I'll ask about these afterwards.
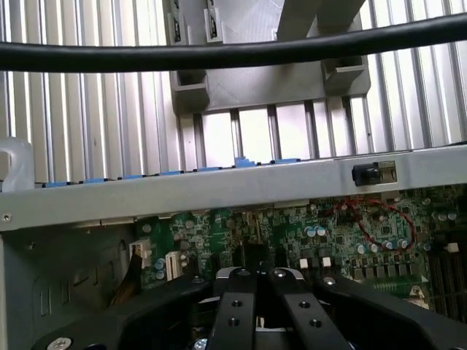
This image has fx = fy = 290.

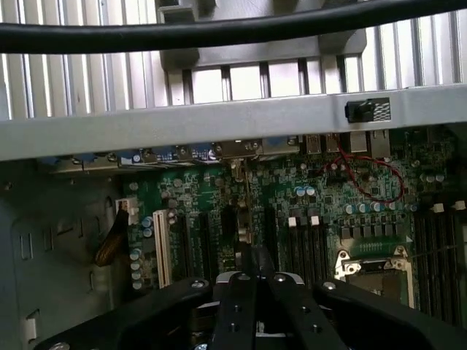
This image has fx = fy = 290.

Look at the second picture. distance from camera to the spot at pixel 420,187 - 27.4 centimetres.
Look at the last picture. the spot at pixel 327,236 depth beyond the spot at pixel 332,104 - 15.2 centimetres.
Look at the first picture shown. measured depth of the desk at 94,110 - 30.4 centimetres.
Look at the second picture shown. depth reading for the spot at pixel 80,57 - 28.7 centimetres.
